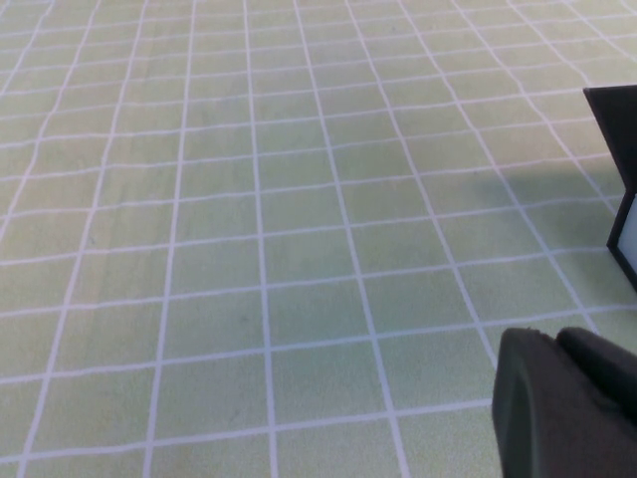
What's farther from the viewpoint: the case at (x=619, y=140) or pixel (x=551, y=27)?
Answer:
pixel (x=551, y=27)
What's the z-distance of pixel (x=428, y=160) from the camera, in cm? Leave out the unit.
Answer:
36.7
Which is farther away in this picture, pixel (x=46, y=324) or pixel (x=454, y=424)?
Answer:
pixel (x=46, y=324)
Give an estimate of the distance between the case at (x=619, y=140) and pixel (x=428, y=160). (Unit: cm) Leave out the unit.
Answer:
11.5
